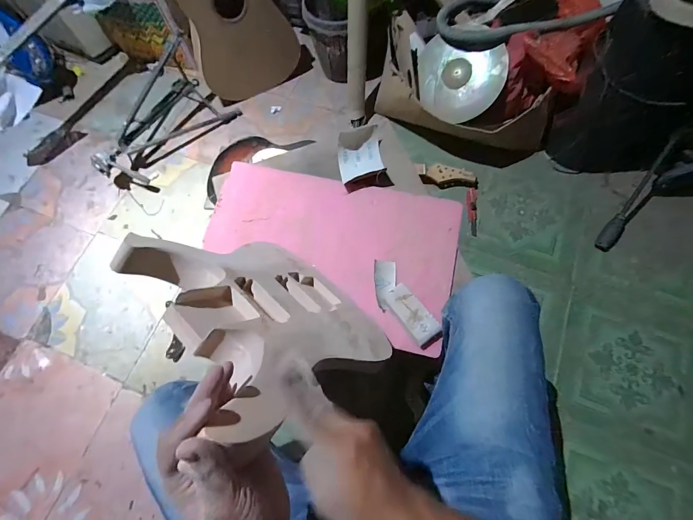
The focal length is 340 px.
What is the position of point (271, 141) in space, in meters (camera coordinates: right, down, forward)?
(-0.290, -0.459, 1.318)

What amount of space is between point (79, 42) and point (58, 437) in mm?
1489

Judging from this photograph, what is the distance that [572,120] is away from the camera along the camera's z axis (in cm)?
104.7

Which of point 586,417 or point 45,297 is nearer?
point 586,417

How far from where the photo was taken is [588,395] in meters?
0.996

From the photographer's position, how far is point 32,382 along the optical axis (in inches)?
41.36

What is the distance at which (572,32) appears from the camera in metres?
1.048

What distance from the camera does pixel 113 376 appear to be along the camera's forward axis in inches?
41.37

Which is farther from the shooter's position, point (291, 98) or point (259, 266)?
point (291, 98)

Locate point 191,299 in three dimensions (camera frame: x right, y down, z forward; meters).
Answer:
(-0.162, 0.041, 0.356)

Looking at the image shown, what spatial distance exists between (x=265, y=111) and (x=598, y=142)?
115.1 cm

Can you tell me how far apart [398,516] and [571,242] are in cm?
110.6

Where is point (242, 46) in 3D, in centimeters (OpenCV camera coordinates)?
(-36.6, -75.5, 120.2)

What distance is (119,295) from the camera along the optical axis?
1118 millimetres

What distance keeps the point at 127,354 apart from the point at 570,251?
1.443 meters

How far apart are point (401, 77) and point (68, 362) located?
1.399 metres

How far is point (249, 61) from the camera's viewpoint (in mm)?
1254

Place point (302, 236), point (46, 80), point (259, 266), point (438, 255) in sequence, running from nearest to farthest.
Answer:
1. point (259, 266)
2. point (438, 255)
3. point (302, 236)
4. point (46, 80)

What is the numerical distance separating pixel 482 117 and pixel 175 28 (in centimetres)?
115.2

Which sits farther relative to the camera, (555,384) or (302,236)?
(555,384)

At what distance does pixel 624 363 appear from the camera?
0.980m

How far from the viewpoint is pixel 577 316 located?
3.371ft

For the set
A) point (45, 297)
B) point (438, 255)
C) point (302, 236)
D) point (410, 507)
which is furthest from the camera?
point (45, 297)
